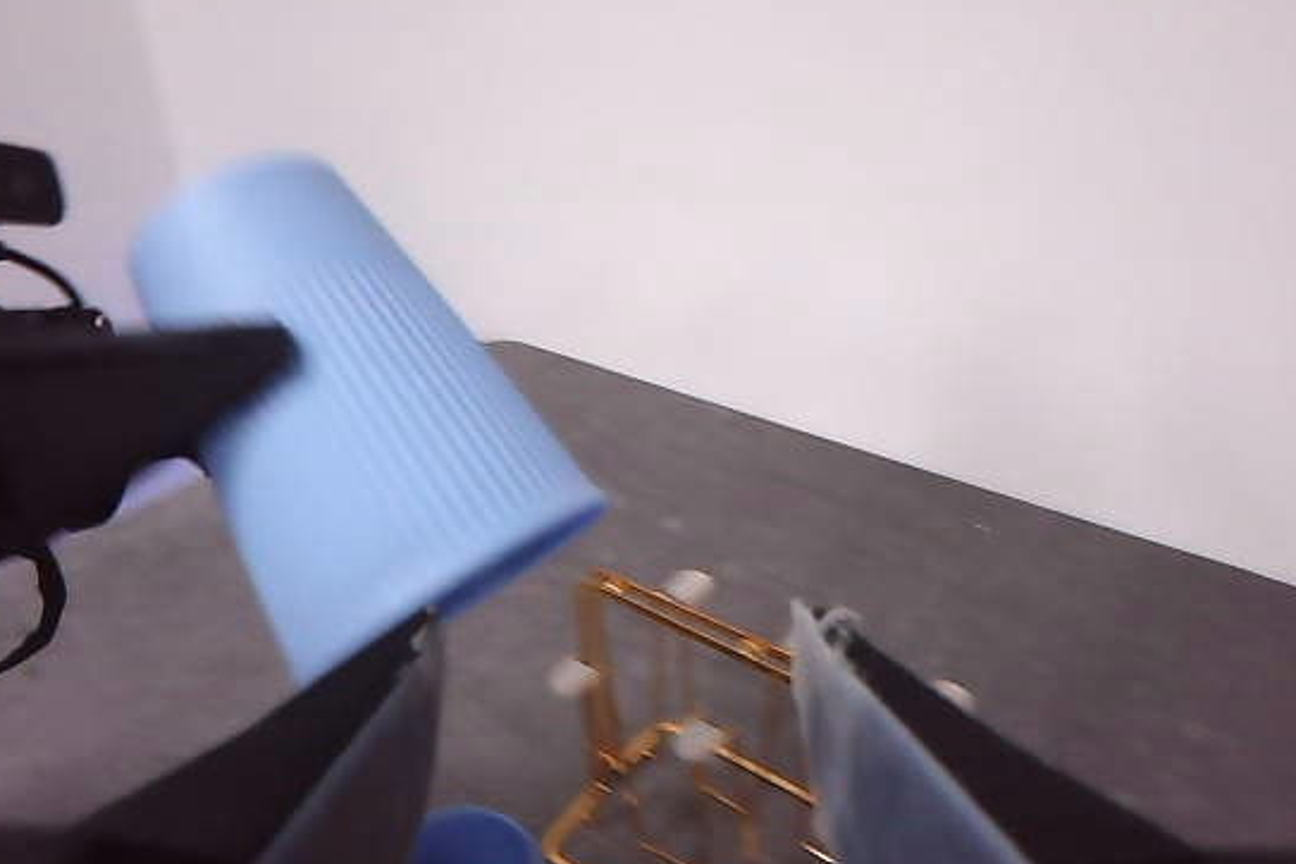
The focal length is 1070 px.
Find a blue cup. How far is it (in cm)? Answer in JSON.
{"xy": [392, 480], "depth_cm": 28.0}
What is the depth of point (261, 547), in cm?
29.3
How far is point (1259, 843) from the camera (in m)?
0.620
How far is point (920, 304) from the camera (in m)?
0.908
